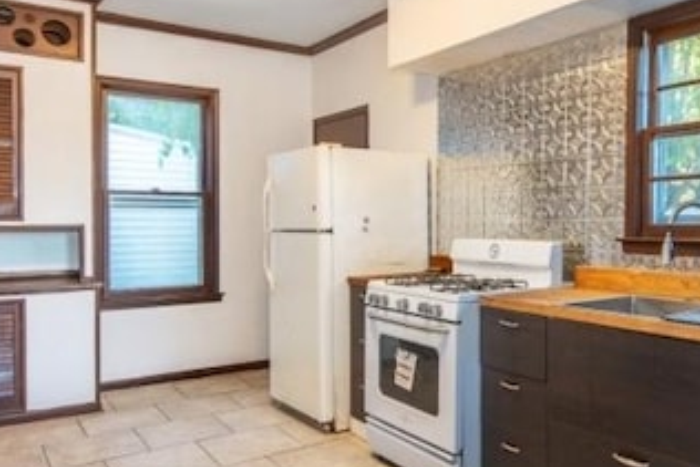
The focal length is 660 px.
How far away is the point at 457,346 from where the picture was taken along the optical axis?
2.80 metres

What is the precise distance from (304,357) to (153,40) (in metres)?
2.65

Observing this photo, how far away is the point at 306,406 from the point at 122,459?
1.00 m

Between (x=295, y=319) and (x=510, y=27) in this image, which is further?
(x=295, y=319)

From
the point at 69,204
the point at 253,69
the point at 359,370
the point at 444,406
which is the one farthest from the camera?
the point at 253,69

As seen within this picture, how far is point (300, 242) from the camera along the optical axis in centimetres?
401

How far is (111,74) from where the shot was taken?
16.2ft

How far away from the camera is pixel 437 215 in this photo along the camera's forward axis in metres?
4.17

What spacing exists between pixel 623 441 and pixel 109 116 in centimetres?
417

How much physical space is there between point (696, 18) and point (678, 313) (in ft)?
4.07

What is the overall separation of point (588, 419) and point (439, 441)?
810 mm

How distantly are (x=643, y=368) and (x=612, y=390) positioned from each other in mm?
164

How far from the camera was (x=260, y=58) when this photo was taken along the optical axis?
5450 millimetres

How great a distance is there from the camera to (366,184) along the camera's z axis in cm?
391

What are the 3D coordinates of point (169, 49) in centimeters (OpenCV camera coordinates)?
(-130, -136, 512)

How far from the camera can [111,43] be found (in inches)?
194

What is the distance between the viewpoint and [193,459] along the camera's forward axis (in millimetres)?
3544

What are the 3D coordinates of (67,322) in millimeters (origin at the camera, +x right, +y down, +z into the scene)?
(-1714, 548, 4406)

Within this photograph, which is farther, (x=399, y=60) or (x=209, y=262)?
(x=209, y=262)

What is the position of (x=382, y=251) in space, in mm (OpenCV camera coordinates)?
(213, 105, 3986)

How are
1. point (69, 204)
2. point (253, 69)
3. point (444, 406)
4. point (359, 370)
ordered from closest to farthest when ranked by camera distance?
point (444, 406) → point (359, 370) → point (69, 204) → point (253, 69)

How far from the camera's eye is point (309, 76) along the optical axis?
5666mm

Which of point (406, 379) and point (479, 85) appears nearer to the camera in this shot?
point (406, 379)
